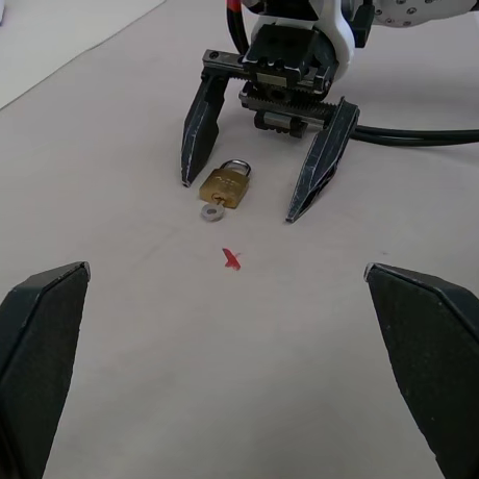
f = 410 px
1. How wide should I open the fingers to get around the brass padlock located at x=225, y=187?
24 millimetres
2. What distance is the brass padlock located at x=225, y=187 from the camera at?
243 millimetres
